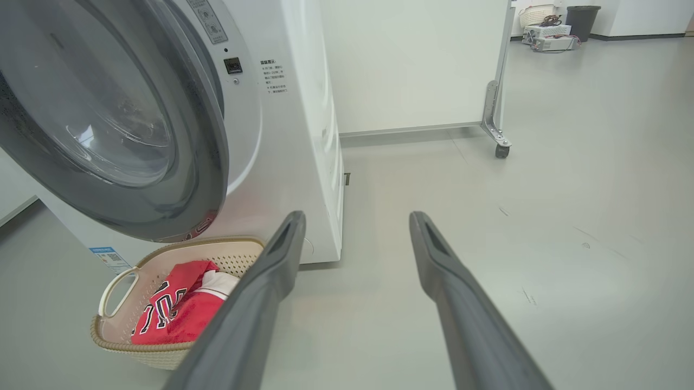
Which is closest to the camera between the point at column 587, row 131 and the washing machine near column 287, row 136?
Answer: The washing machine near column 287, row 136.
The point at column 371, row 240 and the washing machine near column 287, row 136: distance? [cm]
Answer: 35.9 centimetres.
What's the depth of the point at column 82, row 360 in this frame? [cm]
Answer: 49.1 centimetres.
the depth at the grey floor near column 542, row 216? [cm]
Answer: 64.8 centimetres.
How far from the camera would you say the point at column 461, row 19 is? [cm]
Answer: 75.8 centimetres.
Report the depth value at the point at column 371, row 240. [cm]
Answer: 65.5 centimetres.
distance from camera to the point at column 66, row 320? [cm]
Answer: 57.0 centimetres.
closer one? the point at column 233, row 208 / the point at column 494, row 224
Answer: The point at column 233, row 208.
